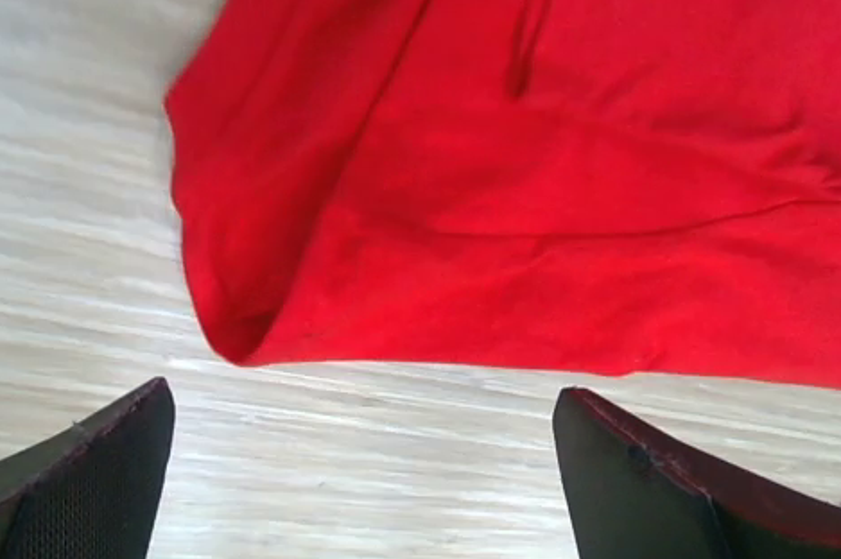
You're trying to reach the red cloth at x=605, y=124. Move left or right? Right
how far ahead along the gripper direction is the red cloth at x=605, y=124 12 centimetres
